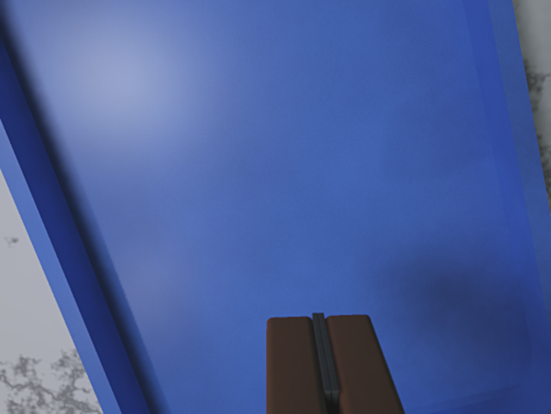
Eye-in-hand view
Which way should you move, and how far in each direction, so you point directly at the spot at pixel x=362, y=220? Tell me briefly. 28 millimetres right and 1 millimetre up.
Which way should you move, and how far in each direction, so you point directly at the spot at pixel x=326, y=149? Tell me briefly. 12 millimetres right and 30 millimetres up.
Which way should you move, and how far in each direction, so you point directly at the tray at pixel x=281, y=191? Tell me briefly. 6 millimetres left and 12 millimetres up.
